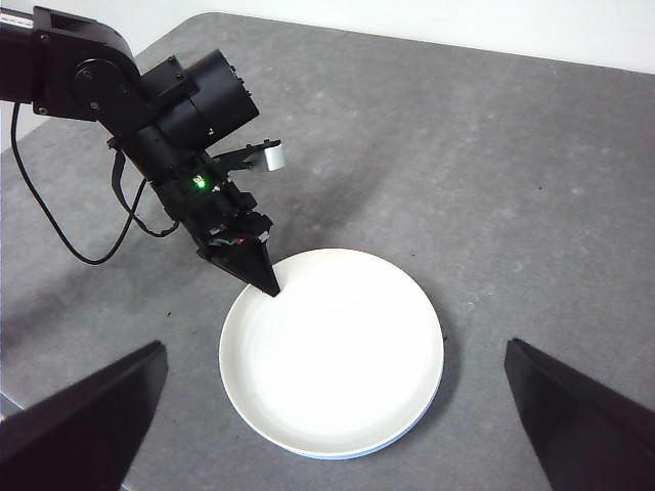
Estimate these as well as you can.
How much more must the gripper move forward for its fingers to be level with the thin blue plate located at column 333, row 353 (millimeters)?
Answer: ~279 mm
Could you tell me how far to the left or right the thin blue plate located at column 333, row 353 is from the fingers (millimeters)?
Answer: 3 mm left
